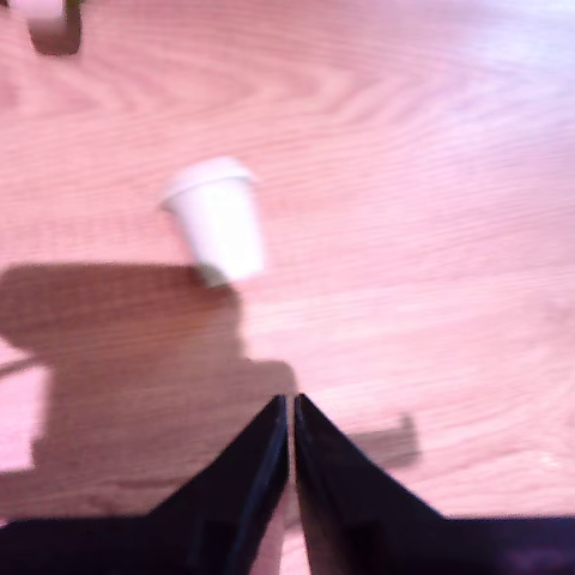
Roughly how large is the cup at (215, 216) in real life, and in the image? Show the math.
Real size ≈ 4.5 cm
Edges: (198, 164), (237, 279)
Size in pixels = √((237 - 198)² + (279 - 164)²) = 121 px
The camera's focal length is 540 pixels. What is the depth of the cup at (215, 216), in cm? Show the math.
Distance from the camera = focal length · real size / size in pixels = 540 · 4.5 / 121 = 20.1 cm
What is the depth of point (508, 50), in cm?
32.1
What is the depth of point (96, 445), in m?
0.191
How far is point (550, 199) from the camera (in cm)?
29.5
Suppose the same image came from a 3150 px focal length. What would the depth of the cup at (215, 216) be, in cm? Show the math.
Distance from the camera = focal length · real size / size in pixels = 3150 · 4.5 / 121 = 117.1 cm
